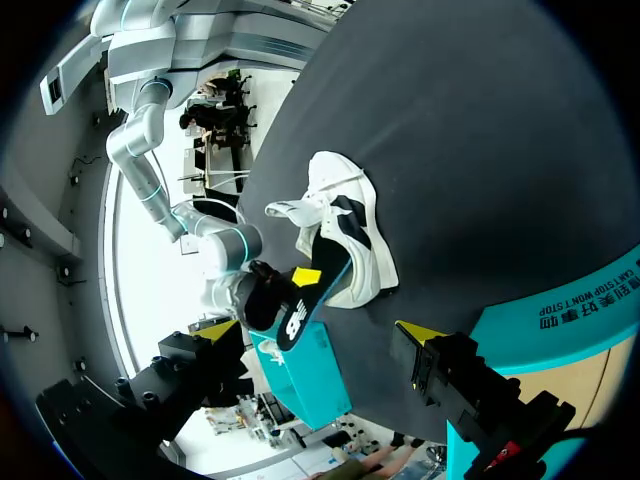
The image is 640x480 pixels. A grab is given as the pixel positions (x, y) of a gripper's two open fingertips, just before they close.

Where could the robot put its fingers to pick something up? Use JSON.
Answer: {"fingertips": [[284, 190], [290, 228]]}

